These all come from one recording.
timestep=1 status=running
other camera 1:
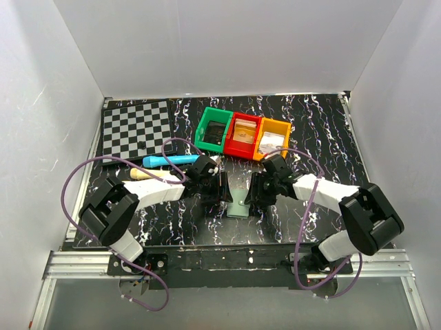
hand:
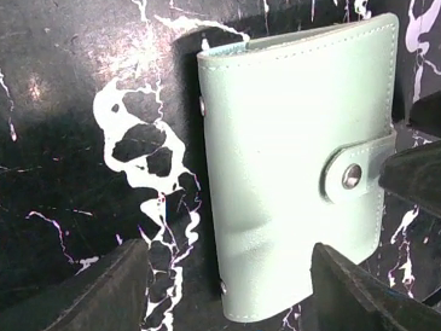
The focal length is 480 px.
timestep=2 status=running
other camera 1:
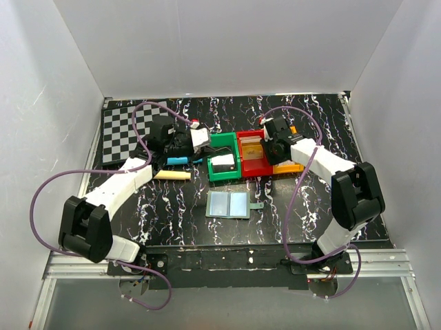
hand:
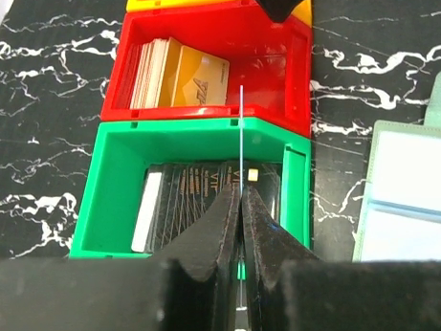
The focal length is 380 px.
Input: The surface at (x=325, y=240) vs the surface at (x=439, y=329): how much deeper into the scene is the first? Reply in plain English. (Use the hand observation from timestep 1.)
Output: The difference in camera distance, the surface at (x=325, y=240) minus the surface at (x=439, y=329), is 10.4 centimetres.
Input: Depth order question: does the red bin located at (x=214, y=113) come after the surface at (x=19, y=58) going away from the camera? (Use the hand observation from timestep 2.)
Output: No.
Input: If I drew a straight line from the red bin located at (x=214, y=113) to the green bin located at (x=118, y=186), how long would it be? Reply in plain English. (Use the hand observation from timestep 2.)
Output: The green bin located at (x=118, y=186) lies at a distance from the red bin located at (x=214, y=113) of about 11.7 centimetres.
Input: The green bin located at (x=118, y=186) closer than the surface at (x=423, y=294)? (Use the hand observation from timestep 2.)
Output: No.
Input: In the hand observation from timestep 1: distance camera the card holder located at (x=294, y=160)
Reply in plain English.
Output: The scene depth at the card holder located at (x=294, y=160) is 15.9 centimetres.
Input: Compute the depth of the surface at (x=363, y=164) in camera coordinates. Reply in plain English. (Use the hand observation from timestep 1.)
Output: Measured from the camera, the surface at (x=363, y=164) is 17.6 centimetres away.
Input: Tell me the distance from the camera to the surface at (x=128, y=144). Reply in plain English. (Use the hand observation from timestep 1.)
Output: The z-distance from the camera to the surface at (x=128, y=144) is 14.7 centimetres.
